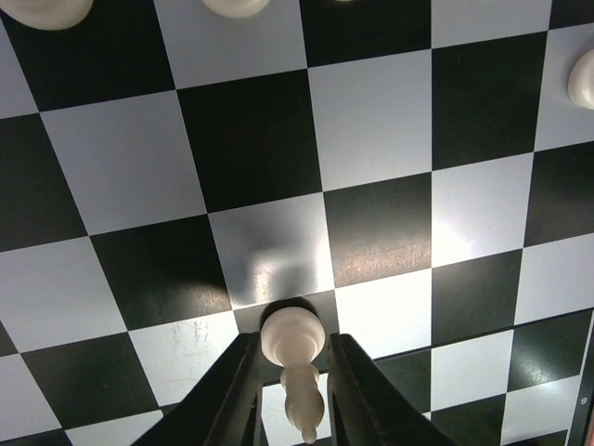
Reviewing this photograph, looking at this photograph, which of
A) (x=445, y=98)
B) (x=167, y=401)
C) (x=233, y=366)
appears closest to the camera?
(x=233, y=366)

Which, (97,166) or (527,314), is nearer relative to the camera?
(97,166)

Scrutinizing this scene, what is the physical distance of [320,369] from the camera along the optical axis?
0.123 m

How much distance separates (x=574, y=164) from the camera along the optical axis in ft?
0.353

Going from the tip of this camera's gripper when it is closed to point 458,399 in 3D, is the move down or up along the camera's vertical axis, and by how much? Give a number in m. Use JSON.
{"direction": "down", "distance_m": 0.033}

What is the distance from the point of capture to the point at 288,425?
0.429 feet

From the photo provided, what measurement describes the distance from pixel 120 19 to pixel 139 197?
0.040m

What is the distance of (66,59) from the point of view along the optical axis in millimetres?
79

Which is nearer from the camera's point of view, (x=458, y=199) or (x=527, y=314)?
(x=458, y=199)

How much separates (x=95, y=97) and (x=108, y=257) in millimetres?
41

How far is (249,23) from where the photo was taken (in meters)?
0.082

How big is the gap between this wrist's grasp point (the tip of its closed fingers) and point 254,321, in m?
0.021

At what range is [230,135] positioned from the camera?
90 mm

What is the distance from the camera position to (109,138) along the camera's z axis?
3.42 inches

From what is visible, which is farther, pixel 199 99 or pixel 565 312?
pixel 565 312

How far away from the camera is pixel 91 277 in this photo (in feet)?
0.325

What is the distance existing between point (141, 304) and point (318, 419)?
5.8cm

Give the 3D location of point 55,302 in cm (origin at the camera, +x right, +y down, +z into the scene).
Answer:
(-6.7, 2.2, 10.1)

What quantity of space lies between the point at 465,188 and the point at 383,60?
44 mm

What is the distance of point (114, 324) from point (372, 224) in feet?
0.265

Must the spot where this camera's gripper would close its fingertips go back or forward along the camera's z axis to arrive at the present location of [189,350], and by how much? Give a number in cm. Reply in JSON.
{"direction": "forward", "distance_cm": 1.7}

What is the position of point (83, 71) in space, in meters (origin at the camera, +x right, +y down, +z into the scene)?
(-0.047, -0.034, 0.081)

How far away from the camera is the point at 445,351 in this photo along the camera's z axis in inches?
5.06

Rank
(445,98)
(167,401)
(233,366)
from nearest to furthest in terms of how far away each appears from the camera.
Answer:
(233,366) < (445,98) < (167,401)

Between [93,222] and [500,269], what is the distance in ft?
0.405

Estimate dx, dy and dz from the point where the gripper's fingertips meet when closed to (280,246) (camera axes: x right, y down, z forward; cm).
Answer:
(-0.4, -2.8, 0.8)

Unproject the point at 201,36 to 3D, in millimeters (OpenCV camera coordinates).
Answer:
(-21, -42, 81)
